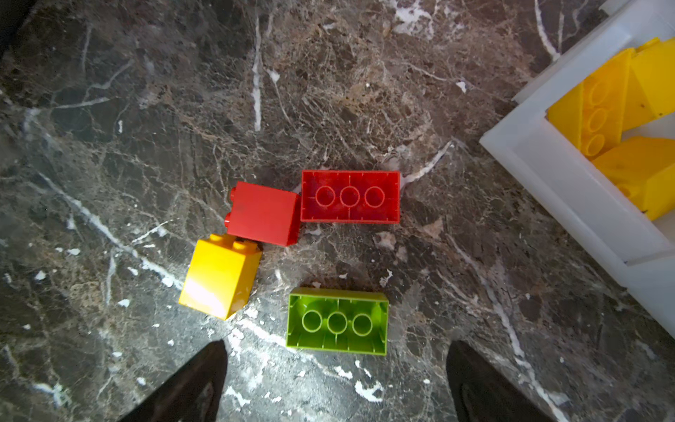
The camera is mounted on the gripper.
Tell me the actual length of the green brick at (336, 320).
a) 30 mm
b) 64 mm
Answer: b
